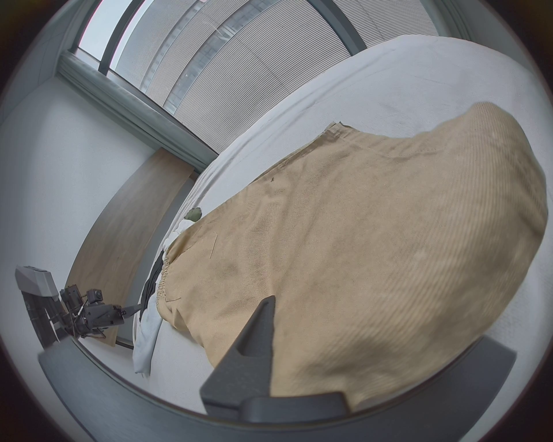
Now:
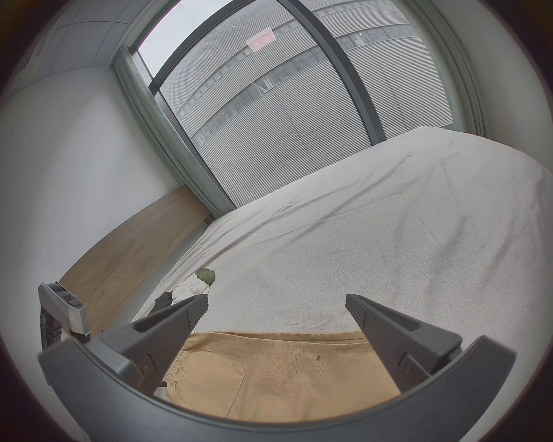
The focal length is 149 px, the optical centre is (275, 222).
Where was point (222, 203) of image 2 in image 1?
[204, 153]
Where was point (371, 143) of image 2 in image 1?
[352, 54]
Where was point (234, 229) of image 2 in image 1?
[218, 167]
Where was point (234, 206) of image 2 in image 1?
[216, 153]
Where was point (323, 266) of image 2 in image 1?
[313, 137]
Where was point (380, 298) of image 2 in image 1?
[399, 131]
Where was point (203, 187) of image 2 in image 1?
[180, 142]
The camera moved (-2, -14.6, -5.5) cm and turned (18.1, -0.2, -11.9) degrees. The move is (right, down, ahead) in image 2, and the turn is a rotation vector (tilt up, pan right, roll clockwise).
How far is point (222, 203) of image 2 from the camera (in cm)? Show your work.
Same point in image 1: (204, 153)
Lens distortion: too large to triangulate
Estimated depth: about 136.1 cm
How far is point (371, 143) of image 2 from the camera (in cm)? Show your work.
Same point in image 1: (352, 54)
Lens distortion: too large to triangulate
Estimated depth: about 91.0 cm
